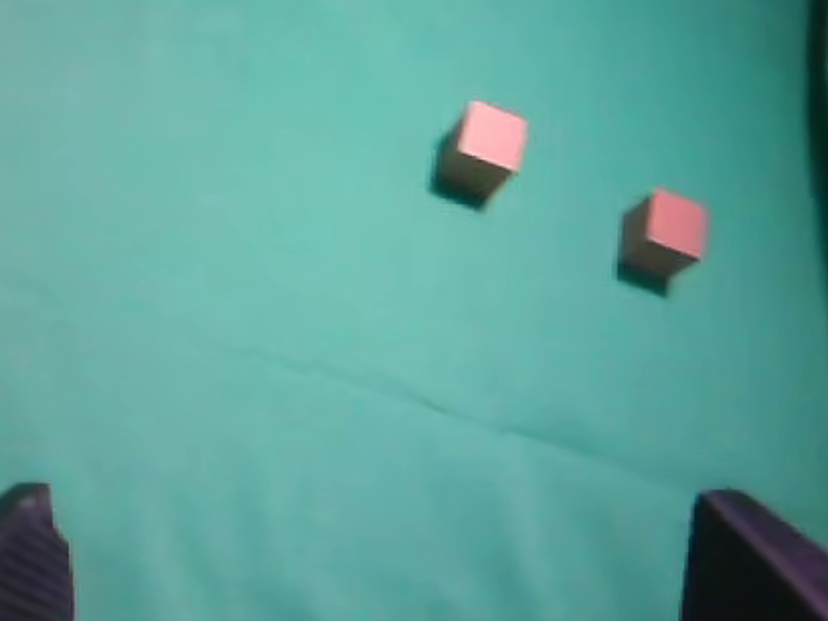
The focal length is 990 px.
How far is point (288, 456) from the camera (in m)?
0.411
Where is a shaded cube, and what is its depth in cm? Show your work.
Location: (667, 229)
Edge pixels: (625, 220), (705, 250)
Apparent size = √((705 - 625)² + (250 - 220)²) = 85 px
True size ≈ 4.1 cm
Distance = focal length × true size / apparent size = 990 × 4.1 / 85 = 47.8 cm
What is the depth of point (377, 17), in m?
0.517
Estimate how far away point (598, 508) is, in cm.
44.5
